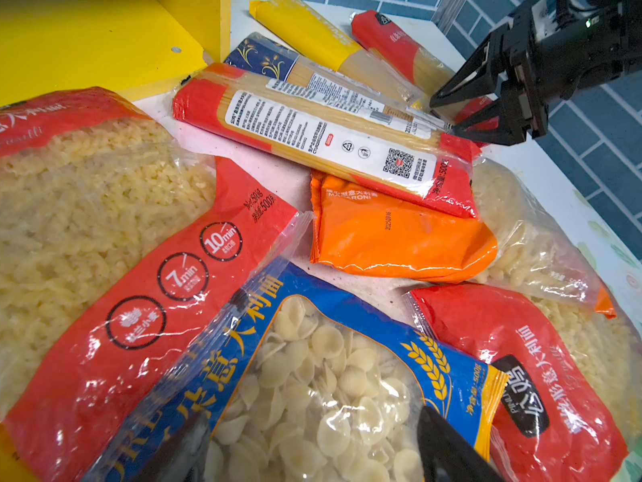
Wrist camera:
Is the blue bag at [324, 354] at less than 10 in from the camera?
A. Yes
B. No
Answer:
A
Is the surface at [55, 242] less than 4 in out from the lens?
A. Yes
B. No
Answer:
B
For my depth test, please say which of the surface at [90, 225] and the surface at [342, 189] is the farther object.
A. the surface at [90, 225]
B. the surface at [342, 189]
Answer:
B
